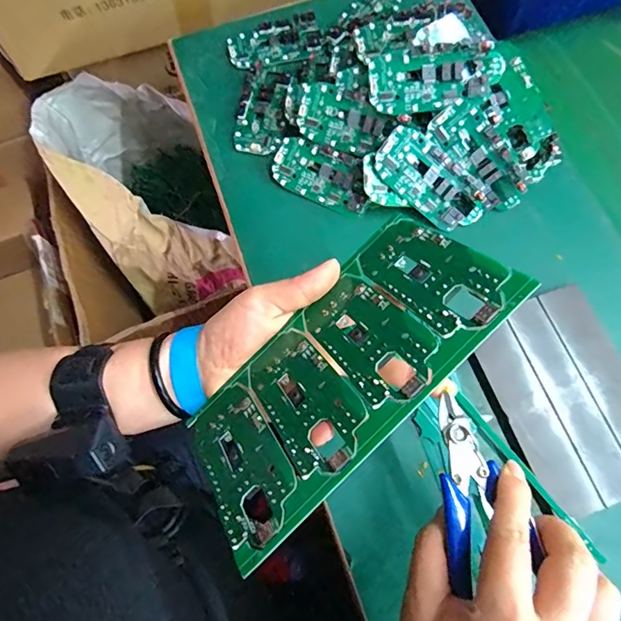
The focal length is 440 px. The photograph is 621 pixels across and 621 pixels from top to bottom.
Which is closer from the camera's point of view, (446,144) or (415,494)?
(415,494)

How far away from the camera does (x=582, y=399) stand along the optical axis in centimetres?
31.7

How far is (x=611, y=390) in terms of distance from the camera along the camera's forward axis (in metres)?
0.320

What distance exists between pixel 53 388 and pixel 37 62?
47.5 centimetres

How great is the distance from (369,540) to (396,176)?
10.61 inches

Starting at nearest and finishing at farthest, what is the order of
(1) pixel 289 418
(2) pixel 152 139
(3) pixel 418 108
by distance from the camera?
(1) pixel 289 418, (3) pixel 418 108, (2) pixel 152 139

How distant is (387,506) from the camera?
30.9cm

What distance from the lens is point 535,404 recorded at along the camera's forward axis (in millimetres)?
317

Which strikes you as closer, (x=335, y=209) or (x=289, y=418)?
(x=289, y=418)

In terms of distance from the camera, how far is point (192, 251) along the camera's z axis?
0.572 meters

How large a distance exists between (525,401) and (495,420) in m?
0.025

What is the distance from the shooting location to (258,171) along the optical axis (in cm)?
39.0

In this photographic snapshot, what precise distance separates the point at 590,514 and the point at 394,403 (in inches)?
7.62

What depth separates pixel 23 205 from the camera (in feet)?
2.516

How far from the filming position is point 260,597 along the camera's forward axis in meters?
0.453

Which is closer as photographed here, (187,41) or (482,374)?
(482,374)

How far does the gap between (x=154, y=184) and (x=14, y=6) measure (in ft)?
0.961

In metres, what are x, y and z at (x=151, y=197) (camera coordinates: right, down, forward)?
(-0.268, -0.190, 0.744)

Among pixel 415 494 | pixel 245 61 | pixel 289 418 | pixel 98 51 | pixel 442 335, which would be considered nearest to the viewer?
pixel 442 335

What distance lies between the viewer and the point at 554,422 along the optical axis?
0.313 metres

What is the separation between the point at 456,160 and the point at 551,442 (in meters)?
0.221

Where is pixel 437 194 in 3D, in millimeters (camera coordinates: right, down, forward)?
(103, -93, 356)

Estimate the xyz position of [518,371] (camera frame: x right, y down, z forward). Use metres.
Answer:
(0.152, 0.045, 0.324)
